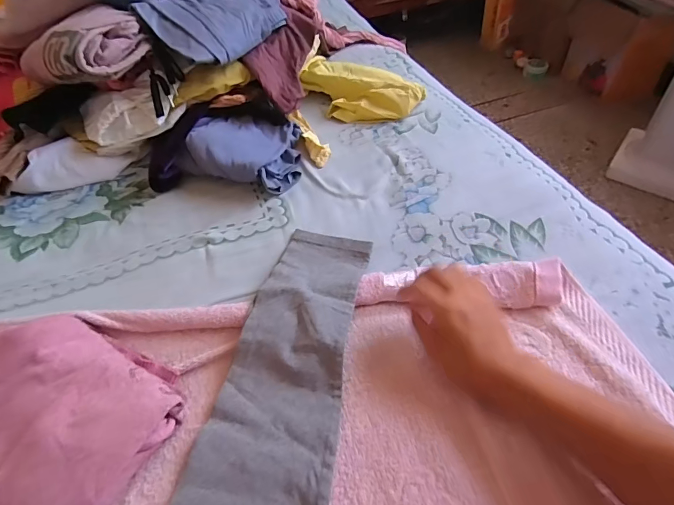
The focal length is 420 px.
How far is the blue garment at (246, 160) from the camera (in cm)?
69.9
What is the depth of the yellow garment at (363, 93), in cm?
82.5
